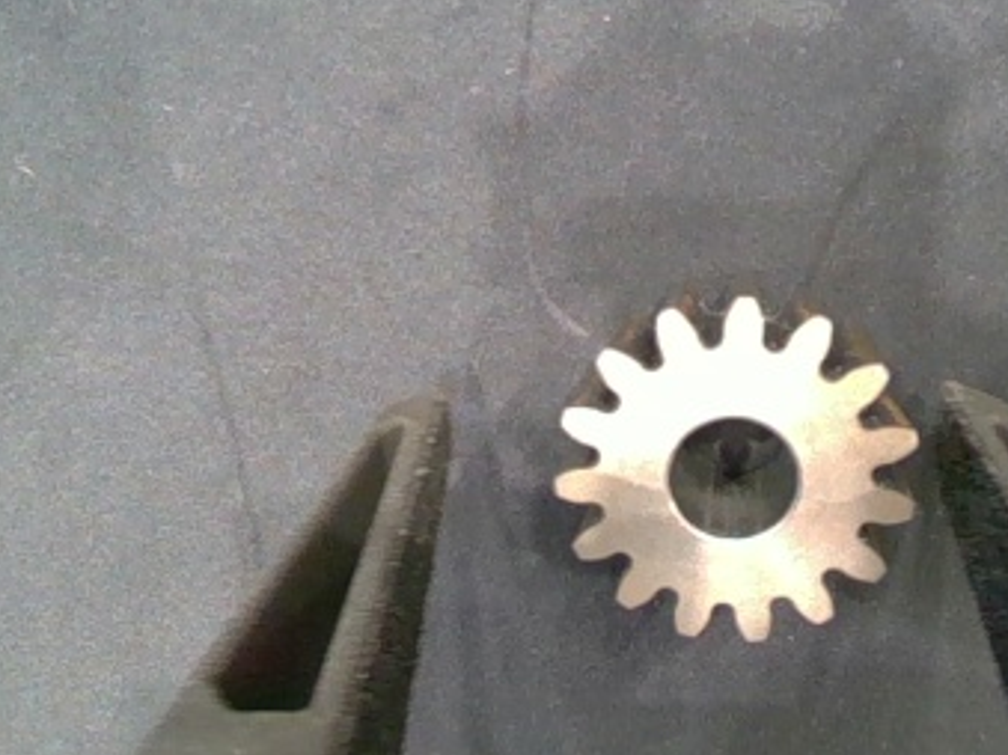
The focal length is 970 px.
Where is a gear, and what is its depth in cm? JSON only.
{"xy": [738, 396], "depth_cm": 11.4}
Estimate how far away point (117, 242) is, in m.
0.138
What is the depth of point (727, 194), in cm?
12.5
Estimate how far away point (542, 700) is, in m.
0.152
